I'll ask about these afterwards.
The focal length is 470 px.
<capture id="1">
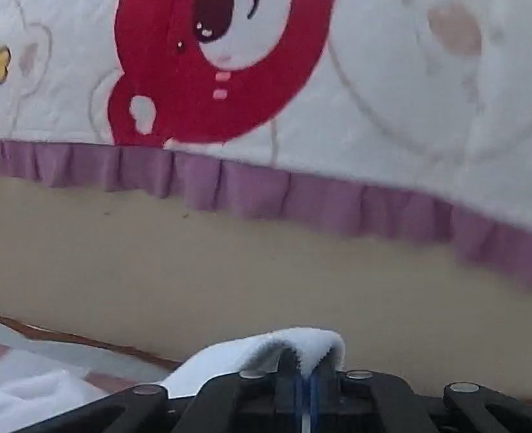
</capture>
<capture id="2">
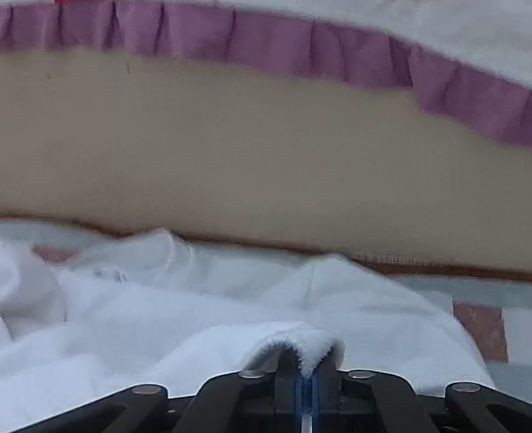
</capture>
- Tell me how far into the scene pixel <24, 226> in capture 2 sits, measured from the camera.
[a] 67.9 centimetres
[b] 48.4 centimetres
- [b]
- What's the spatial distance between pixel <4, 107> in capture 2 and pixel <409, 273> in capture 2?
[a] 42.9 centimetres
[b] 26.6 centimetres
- [a]
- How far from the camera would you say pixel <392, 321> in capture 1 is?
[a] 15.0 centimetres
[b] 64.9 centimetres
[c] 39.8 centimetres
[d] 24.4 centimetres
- [c]
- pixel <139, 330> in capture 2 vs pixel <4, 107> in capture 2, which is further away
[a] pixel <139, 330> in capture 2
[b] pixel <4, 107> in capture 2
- [b]
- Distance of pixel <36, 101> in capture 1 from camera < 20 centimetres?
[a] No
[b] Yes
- [a]
